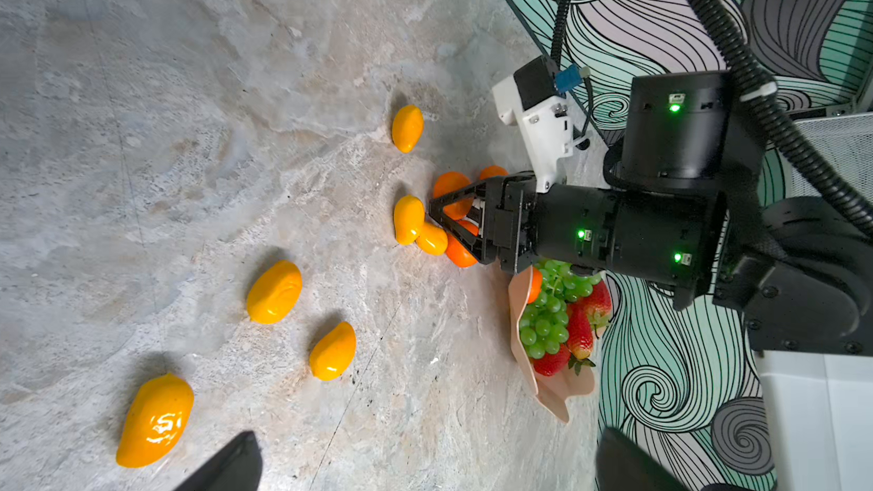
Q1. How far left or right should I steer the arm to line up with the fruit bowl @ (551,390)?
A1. 15.2 cm right

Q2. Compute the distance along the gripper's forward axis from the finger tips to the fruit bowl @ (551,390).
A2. 25.3 cm

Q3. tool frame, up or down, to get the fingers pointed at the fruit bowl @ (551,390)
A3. down

